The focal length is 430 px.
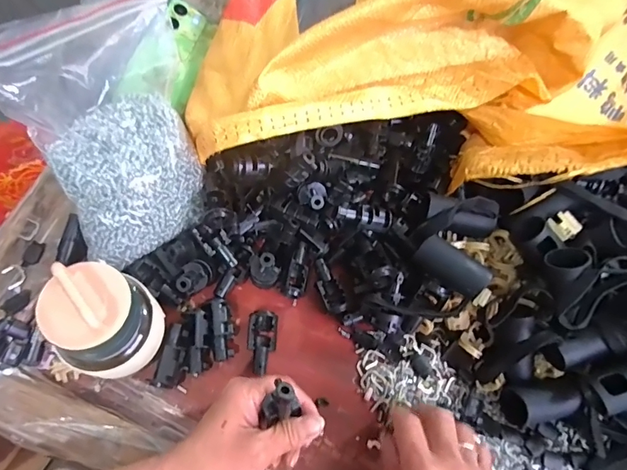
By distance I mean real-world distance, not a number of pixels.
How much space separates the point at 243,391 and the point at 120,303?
10.4 cm

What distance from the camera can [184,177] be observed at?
1.182 ft

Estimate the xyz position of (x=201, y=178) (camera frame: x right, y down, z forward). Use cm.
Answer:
(-10.2, -5.1, 38.4)

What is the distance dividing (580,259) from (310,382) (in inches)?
9.45

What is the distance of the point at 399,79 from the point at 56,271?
0.324 m

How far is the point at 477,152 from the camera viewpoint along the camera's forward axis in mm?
416

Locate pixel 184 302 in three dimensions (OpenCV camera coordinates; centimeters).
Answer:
(-11.9, 6.2, 38.9)

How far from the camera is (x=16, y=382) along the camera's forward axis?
337 mm

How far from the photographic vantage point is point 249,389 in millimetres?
297

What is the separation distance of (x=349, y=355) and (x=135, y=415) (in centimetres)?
19.4

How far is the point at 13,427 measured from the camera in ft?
1.070

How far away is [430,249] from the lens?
0.376m

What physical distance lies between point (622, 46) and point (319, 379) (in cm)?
50.9

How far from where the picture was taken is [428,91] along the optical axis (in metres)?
0.402

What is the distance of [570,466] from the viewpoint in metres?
0.382

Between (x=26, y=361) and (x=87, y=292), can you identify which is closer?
(x=87, y=292)

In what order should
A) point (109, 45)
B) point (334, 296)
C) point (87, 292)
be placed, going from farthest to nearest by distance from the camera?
point (334, 296)
point (109, 45)
point (87, 292)

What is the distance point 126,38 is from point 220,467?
13.20 inches

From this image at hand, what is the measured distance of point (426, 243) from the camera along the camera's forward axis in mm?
377

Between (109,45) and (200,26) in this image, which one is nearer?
(109,45)

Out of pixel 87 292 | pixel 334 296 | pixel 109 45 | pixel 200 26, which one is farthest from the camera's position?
pixel 200 26

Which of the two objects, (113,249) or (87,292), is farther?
(113,249)

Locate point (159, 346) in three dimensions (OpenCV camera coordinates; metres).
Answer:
(-0.129, 0.093, 0.350)
